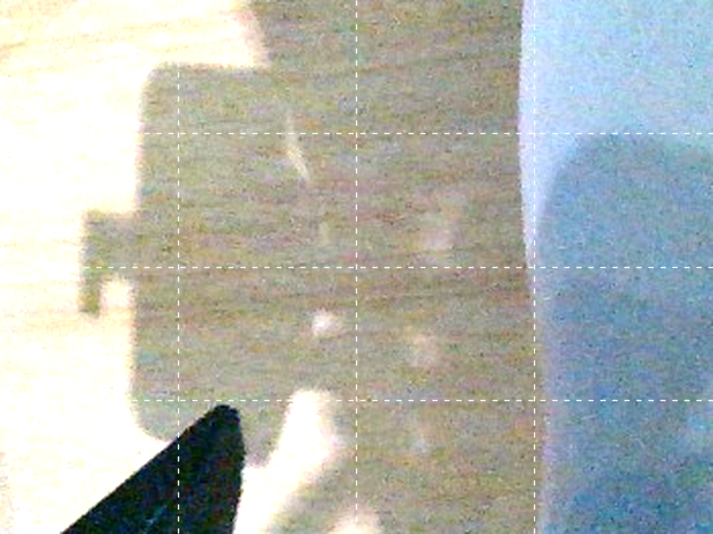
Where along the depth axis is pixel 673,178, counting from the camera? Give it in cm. 7.6 cm.
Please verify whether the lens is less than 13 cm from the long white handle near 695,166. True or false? True.
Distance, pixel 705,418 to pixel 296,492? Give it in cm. 8.4 cm.
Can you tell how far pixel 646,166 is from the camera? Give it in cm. 7.8 cm.
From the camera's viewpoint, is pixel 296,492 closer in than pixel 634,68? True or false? False.
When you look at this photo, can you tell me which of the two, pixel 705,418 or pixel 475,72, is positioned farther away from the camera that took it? Pixel 475,72.
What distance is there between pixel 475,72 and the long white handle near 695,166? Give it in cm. 6.5 cm.
